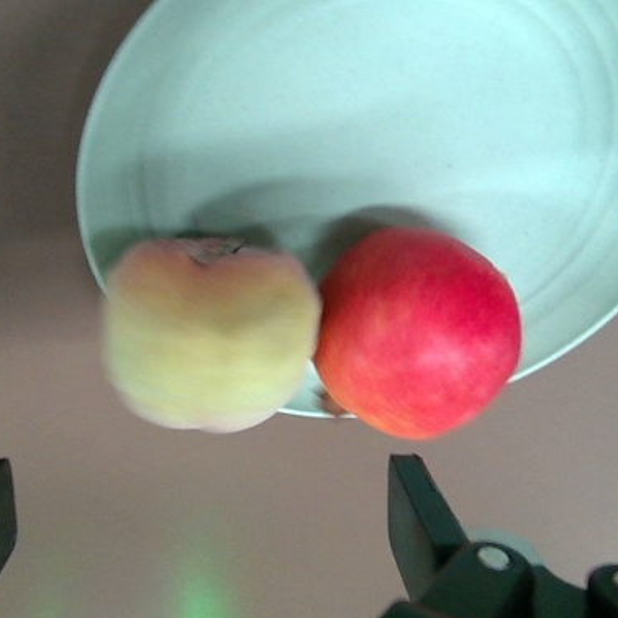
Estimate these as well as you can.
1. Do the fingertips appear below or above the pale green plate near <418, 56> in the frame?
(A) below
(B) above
(A) below
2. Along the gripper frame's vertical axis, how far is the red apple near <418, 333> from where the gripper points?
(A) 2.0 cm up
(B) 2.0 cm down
(A) 2.0 cm up
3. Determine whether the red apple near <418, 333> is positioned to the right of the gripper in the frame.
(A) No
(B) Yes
(B) Yes
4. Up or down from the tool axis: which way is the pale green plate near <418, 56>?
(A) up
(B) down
(A) up
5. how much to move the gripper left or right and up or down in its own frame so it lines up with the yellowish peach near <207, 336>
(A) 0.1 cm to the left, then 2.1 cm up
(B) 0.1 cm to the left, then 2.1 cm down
(A) 0.1 cm to the left, then 2.1 cm up
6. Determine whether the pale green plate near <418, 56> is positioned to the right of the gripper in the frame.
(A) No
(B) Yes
(B) Yes
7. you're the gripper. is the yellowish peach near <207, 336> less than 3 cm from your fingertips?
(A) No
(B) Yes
(A) No
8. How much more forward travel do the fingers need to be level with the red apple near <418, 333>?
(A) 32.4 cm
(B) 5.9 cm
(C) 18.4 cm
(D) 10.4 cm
(B) 5.9 cm
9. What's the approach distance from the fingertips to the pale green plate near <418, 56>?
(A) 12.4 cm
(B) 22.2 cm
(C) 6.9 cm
(C) 6.9 cm
